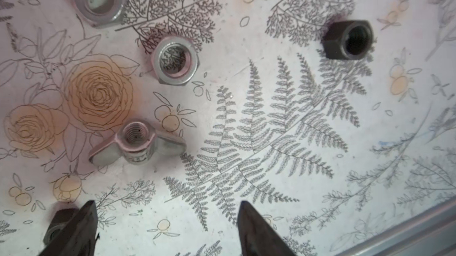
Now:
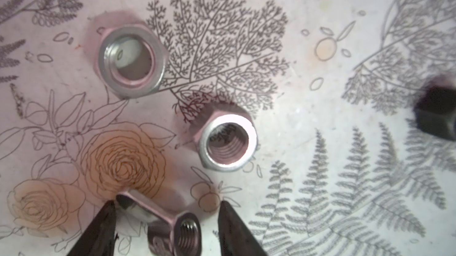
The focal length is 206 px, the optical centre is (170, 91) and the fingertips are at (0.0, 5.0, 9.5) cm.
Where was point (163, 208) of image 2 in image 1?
[128, 122]
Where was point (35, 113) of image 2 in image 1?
[26, 47]
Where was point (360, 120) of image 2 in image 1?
[282, 51]
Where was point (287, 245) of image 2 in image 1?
[237, 161]
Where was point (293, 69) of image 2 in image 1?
[225, 9]
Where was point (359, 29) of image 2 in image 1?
out of view
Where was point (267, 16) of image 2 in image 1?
out of view
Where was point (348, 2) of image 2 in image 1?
out of view
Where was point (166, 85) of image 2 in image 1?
[129, 23]
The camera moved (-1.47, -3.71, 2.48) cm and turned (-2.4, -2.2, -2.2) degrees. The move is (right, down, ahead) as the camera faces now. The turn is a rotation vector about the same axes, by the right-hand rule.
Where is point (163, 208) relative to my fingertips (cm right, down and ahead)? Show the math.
In image 1: (128, 122)
Lens distortion: small
With the camera's turn undone = (128, 122) rotated by (2.4, 2.2, 2.2) degrees = (135, 112)
Shift in y = 112 - 208 = -96 px
Pixels from centre = 112 - 91 = 21 px
Depth = (focal length * move down - pixels from centre * move ahead) / shift = (206 * (-3.71) - 21 * 2.48) / (-96) = (-764.26 - 52.08) / (-96) = -816.34 / (-96) = 8.5 cm
Right of the camera ~ -0.3 cm
Down from the camera ~ 4.5 cm
Offset = (right, down, depth) - fingertips = (-0.3, 4.5, 8.5) - (0.0, 5.0, 9.5) = (-0.3, -0.5, -1.0) cm
Between the fingers? yes
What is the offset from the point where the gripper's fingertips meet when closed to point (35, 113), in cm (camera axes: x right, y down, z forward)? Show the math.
In image 1: (26, 47)
Lens distortion: small
With the camera's turn undone = (26, 47) rotated by (2.4, 2.2, 2.2) degrees = (38, 34)
Shift in y = 34 - 113 = -79 px
Pixels from centre = 34 - 91 = -57 px
Depth = (focal length * move down - pixels from centre * move ahead) / shift = (206 * (-3.71) - (-57) * 2.48) / (-79) = (-764.26 - (-141.36)) / (-79) = -622.9 / (-79) = 7.9 cm
Right of the camera = (x - centre x) * depth / focal length = (35 - 170) * 7.9 / 206 = -5.2 cm
Down from the camera = (y - centre y) * depth / focal length = (113 - 91) * 7.9 / 206 = 0.8 cm
Offset = (right, down, depth) - fingertips = (-5.2, 0.8, 7.9) - (0.0, 5.0, 9.5) = (-5.2, -4.2, -1.6) cm
Between the fingers? no
